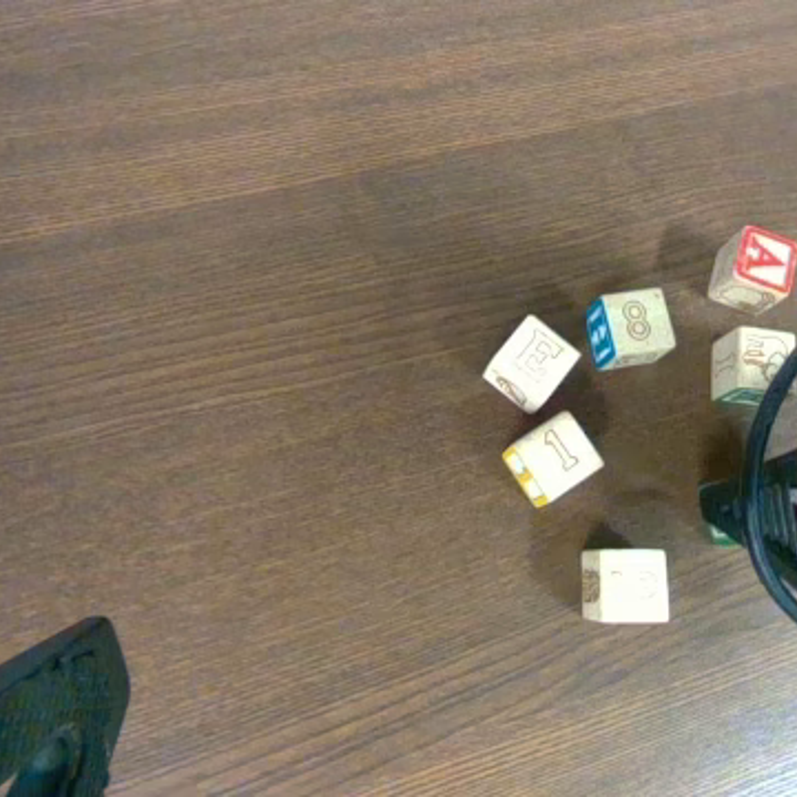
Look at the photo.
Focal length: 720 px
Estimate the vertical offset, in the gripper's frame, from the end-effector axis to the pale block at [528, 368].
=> It's 5.8 cm down in the gripper's frame.
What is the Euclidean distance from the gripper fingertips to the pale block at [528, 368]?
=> The pale block at [528, 368] is 23.5 cm away.
